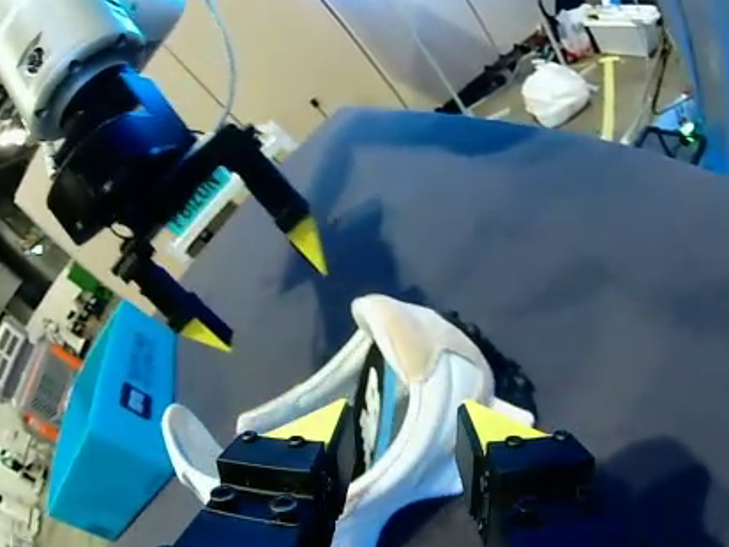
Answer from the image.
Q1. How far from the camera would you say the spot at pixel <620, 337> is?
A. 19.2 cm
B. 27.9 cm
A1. A.

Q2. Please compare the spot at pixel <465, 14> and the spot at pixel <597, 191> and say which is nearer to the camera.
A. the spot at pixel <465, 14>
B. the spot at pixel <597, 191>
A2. B.

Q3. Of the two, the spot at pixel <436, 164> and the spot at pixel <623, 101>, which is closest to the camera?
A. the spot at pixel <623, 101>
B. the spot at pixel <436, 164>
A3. B.

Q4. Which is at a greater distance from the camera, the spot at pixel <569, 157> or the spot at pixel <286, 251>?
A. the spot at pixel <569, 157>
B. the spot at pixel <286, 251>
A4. B.

